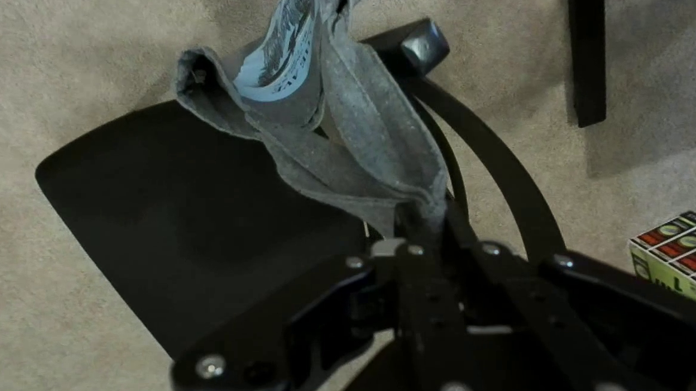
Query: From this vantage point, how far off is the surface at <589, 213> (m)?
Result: roughly 1.399 m
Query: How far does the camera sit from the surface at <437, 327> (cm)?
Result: roughly 8.8 cm
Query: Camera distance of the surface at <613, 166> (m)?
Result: roughly 1.346 m
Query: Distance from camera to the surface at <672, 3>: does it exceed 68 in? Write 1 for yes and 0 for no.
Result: 0
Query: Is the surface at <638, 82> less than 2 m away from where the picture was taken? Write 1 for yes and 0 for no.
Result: 1
